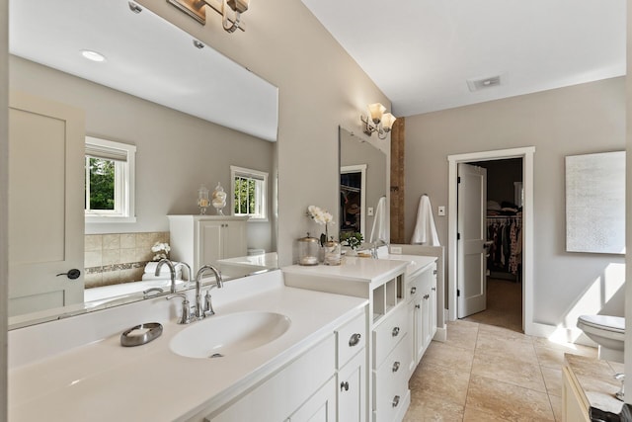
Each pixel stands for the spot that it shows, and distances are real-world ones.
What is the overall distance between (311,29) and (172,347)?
80.6 inches

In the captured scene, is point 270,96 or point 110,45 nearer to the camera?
point 110,45

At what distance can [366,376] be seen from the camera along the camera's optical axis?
54.3 inches

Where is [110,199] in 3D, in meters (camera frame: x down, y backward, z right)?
(-0.04, -0.97, -0.68)

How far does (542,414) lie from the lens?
1878mm

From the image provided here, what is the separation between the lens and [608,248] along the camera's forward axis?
2809mm

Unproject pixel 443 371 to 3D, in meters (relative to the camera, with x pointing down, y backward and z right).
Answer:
(1.31, -2.41, 1.05)

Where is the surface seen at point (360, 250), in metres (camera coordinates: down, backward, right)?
(0.36, -2.66, 0.41)

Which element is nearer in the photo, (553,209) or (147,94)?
(147,94)

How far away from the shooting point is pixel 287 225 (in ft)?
5.82

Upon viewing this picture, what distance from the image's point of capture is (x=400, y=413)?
181 cm

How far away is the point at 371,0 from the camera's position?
1.88 metres

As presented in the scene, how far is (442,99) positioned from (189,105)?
3.03m

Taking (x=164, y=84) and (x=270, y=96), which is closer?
(x=164, y=84)

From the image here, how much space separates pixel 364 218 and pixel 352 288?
135 centimetres

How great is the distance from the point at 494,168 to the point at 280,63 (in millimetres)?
5857

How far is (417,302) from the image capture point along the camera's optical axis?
7.24ft

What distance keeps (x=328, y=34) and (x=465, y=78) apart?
1.55 meters

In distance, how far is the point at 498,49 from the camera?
2420 mm

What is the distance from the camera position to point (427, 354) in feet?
8.86

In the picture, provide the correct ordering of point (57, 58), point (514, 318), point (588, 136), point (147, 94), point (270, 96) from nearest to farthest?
1. point (57, 58)
2. point (147, 94)
3. point (270, 96)
4. point (588, 136)
5. point (514, 318)

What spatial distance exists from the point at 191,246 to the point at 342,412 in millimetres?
903

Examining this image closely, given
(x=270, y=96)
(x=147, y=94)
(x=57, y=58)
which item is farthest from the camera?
(x=270, y=96)
